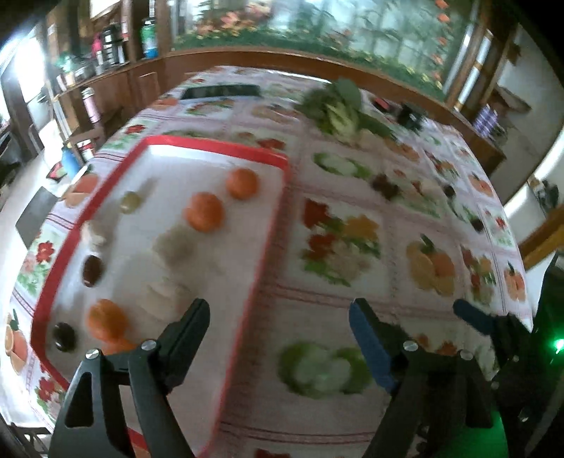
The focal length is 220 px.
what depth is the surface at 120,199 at Its depth is about 203 mm.
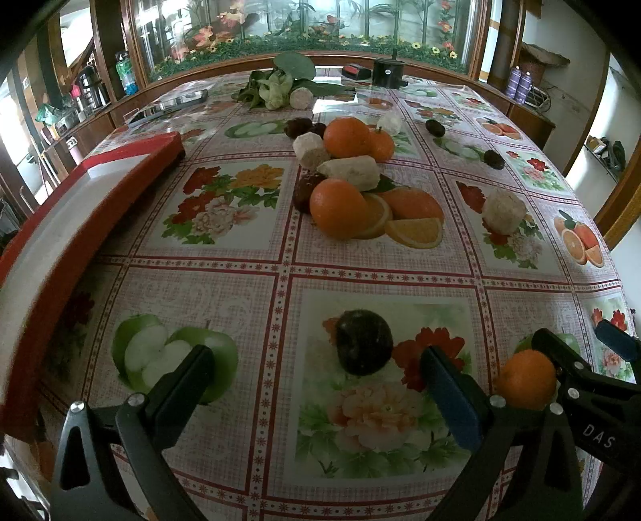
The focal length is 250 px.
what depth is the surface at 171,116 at Its depth is about 307 mm.
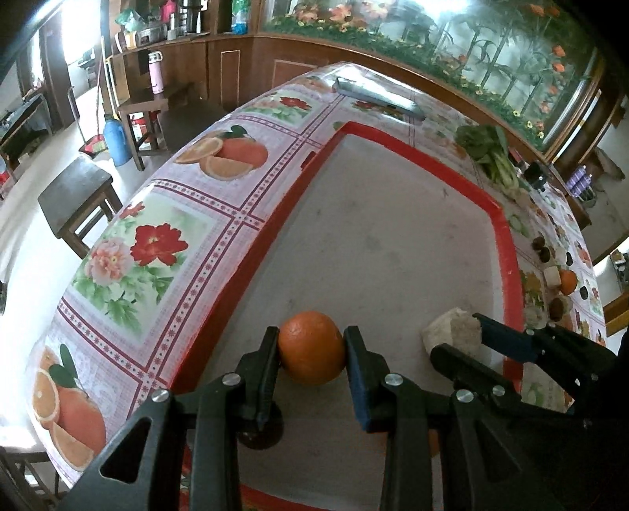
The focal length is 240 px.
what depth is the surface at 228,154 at Its depth is about 184 mm.
